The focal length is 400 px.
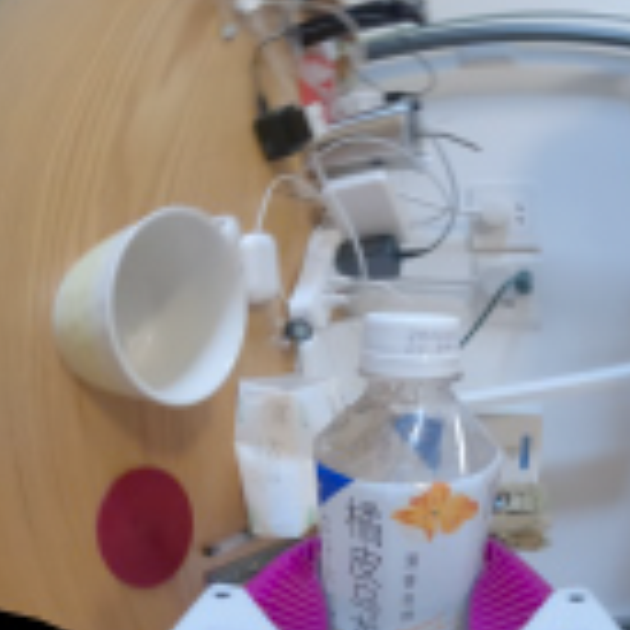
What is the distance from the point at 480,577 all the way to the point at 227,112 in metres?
0.37

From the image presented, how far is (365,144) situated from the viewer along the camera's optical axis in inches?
15.10

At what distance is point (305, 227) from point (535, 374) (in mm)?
310

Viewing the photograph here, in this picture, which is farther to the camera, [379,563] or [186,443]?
[186,443]

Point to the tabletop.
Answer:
[43, 135]

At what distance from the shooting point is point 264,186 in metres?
0.37

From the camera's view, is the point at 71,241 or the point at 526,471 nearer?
the point at 71,241

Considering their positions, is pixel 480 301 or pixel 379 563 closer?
pixel 379 563

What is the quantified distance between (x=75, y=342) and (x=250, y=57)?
320 mm

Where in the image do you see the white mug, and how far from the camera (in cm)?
(158, 301), 23.8 cm

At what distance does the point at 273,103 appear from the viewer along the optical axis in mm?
367

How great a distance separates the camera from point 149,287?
23.2 centimetres

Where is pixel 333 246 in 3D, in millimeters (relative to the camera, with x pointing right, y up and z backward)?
(18, 73, -421)

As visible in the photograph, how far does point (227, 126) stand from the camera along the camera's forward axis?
32.2 centimetres

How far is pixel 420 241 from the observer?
484 millimetres

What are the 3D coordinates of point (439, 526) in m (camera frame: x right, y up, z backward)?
(0.028, -0.050, -0.083)

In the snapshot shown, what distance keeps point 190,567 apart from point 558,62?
2.365 feet

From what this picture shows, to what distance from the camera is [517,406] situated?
1.279 feet

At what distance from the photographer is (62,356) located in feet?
0.63

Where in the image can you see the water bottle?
(406,540)
